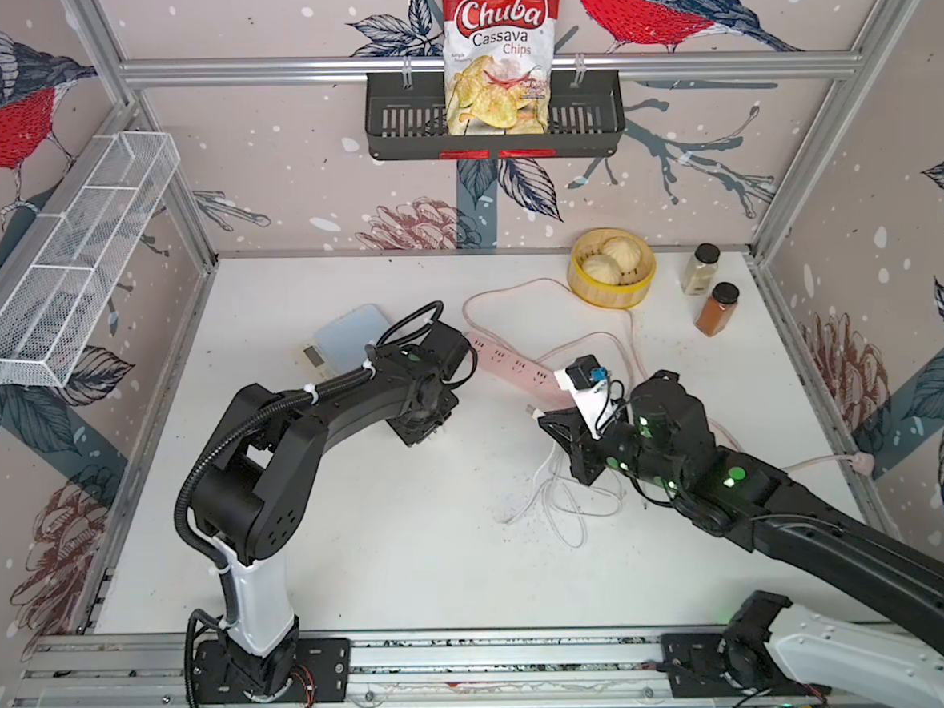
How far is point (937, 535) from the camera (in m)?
0.83
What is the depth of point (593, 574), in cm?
83.6
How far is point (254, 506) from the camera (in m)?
0.49
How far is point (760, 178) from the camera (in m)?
1.18
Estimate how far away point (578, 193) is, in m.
1.20
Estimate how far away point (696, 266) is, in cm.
109.8
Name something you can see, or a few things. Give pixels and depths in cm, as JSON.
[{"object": "clear spice jar", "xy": [697, 280], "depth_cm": 112.0}, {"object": "aluminium base rail", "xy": [473, 696], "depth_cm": 73.4}, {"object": "brown spice jar", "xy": [714, 316], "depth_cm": 106.7}, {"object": "white wire mesh shelf", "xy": [57, 301], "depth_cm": 74.5}, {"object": "yellow bowl", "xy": [613, 269], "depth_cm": 111.6}, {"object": "Chuba cassava chips bag", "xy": [499, 18], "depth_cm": 86.4}]
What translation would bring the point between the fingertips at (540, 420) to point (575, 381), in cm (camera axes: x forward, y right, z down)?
-10.3, 2.5, -6.7
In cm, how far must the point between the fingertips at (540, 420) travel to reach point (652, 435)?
19.8
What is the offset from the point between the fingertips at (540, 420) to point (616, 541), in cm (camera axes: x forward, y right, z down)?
8.6, 12.4, 19.7
